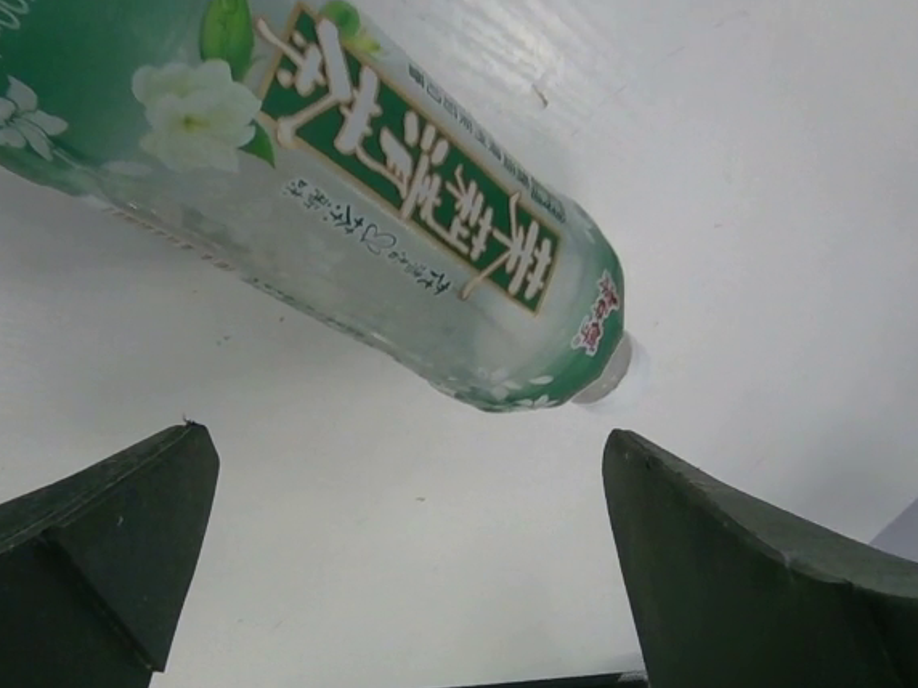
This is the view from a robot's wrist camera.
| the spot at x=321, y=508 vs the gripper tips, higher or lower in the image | lower |
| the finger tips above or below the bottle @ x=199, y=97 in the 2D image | below |
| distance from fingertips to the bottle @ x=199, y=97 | 8 centimeters |
